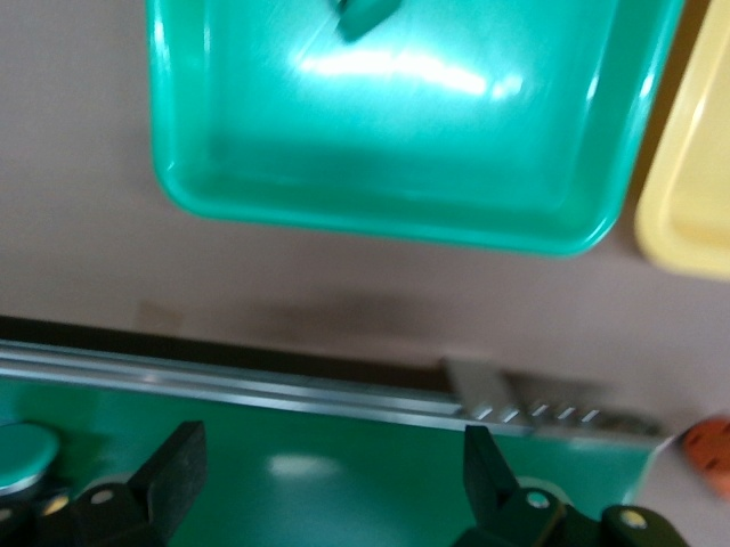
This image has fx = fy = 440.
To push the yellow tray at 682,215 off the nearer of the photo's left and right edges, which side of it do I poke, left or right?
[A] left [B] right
[A] left

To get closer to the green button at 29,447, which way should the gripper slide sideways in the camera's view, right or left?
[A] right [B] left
[B] left

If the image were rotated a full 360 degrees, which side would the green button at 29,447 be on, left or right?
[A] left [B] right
[A] left

